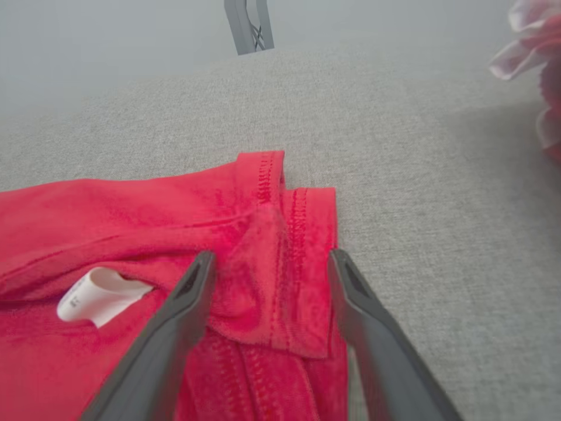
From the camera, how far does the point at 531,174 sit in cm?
13.0

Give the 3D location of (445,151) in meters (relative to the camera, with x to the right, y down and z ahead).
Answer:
(0.079, -0.028, 0.146)

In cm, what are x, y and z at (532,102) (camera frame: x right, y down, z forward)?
(13.6, -5.8, 16.2)

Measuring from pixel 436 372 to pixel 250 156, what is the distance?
4.30 inches

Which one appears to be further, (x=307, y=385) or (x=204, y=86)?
(x=204, y=86)

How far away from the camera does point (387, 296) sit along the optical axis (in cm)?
10.3

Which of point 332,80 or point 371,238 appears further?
point 332,80

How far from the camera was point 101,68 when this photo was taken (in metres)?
0.576

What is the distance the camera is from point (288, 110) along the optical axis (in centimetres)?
19.3

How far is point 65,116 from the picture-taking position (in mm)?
262

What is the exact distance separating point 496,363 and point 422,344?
0.021 meters

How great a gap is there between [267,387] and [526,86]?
210 mm

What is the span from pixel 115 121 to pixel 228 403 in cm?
22.7

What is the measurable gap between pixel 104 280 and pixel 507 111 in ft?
0.686

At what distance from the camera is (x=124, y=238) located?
0.380 feet

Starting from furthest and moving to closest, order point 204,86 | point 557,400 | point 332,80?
point 204,86
point 332,80
point 557,400

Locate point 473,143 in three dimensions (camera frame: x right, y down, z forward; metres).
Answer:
(0.094, -0.033, 0.147)

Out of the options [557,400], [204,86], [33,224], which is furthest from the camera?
[204,86]

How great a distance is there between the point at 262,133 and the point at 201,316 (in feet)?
0.410

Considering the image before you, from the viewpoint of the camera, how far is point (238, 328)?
0.092 metres

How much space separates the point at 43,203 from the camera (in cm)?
14.7

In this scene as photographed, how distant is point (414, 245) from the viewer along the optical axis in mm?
115
